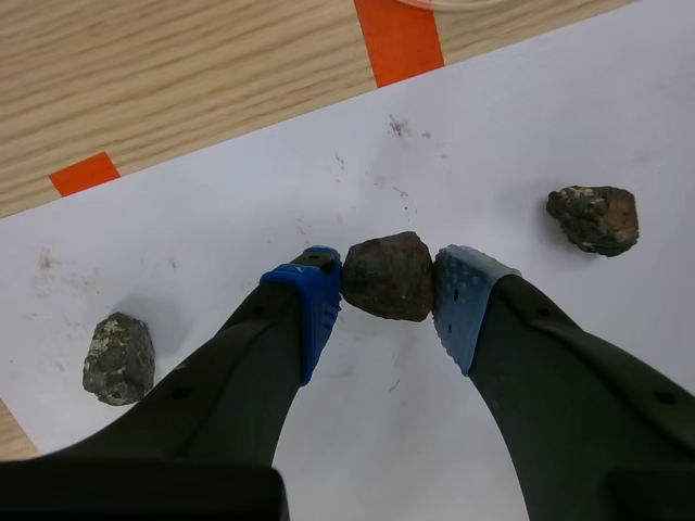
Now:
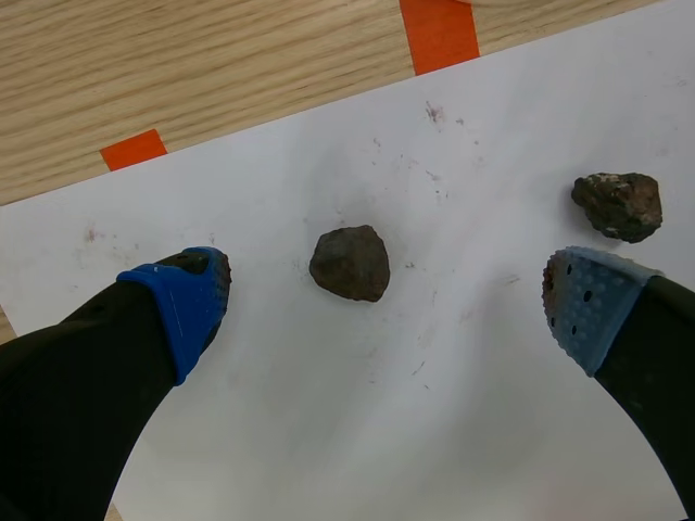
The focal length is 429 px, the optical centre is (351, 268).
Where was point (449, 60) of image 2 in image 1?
[412, 70]
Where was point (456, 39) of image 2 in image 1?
[418, 48]
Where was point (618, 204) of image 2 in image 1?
[591, 222]
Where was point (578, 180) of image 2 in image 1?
[551, 194]
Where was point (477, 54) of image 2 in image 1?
[441, 64]
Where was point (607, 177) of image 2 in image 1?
[581, 191]
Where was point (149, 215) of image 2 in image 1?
[105, 241]
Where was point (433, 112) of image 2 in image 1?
[398, 126]
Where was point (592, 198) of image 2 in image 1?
[566, 213]
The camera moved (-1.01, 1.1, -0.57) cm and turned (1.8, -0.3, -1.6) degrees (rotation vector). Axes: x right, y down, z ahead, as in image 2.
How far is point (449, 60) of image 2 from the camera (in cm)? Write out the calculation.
Match in image 1: (412, 70)
Lens distortion: small
Corrected for the turn = (412, 70) rotated by (-1.8, 0.3, 1.6) degrees = (419, 88)
Disparity in x = 419 - 449 = -30 px
Pixels from centre = 419 - 351 = 68 px
Depth = (focal length · move right - pixels from centre · move ahead) / disparity = (429 · (-1.01) - 68 · (-0.57)) / (-30) = (-433.29 - (-38.76)) / (-30) = -394.53 / (-30) = 13.2 cm
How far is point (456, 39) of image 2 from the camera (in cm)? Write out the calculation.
Match in image 1: (418, 48)
Lens distortion: small
Corrected for the turn = (418, 48) rotated by (-1.8, 0.3, 1.6) degrees = (425, 67)
Disparity in x = 425 - 456 = -31 px
Pixels from centre = 425 - 351 = 74 px
Depth = (focal length · move right - pixels from centre · move ahead) / disparity = (429 · (-1.01) - 74 · (-0.57)) / (-31) = (-433.29 - (-42.18)) / (-31) = -391.11 / (-31) = 12.6 cm
